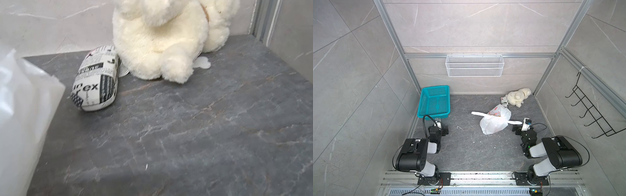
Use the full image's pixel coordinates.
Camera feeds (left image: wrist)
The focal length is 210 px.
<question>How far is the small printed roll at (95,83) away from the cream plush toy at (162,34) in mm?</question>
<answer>120 mm</answer>
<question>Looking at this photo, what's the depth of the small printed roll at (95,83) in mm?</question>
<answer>281 mm</answer>
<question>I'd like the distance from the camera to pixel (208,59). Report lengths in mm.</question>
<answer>391 mm</answer>
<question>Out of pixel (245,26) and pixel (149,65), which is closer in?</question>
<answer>Pixel (149,65)</answer>
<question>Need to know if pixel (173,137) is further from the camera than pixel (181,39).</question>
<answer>No</answer>
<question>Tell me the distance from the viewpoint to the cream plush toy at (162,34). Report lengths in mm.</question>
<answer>313 mm</answer>
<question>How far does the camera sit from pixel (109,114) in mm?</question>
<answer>287 mm</answer>
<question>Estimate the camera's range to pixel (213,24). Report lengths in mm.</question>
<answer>369 mm</answer>
